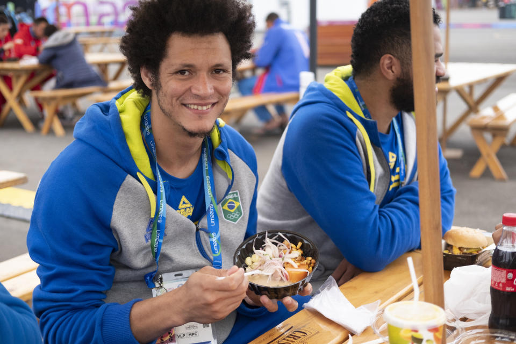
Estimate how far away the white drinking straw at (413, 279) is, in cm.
101.7
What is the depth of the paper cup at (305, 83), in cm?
437.9
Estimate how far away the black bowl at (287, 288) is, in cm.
167.1
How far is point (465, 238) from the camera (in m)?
1.95
